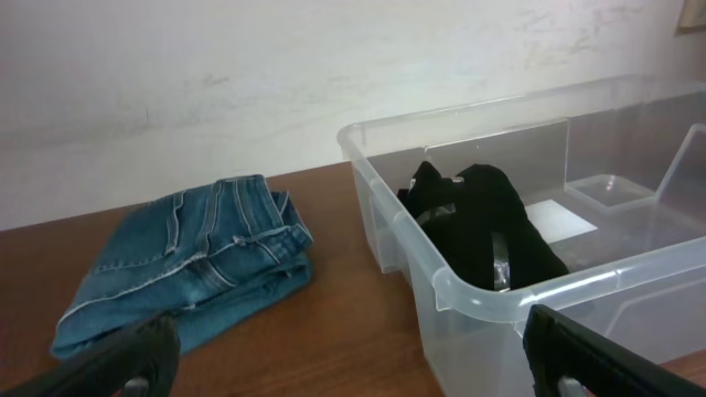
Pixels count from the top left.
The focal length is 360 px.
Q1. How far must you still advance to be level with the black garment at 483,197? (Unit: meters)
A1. 0.24m ahead.

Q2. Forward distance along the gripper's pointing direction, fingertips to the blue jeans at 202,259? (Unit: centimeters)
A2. Roughly 18cm.

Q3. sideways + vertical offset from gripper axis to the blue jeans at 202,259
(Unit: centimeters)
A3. In the gripper's frame, pointing the fingers straight at the blue jeans at 202,259 calls for a shift of 13cm to the left and 11cm down.

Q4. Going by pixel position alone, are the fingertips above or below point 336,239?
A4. In the camera image, the fingertips are below point 336,239.

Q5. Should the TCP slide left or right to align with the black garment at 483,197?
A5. Right.

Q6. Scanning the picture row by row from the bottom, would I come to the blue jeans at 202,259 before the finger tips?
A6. No.

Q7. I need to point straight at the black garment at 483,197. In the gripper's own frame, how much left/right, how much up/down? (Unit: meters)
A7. Move the gripper 0.13m to the right and 0.08m down.

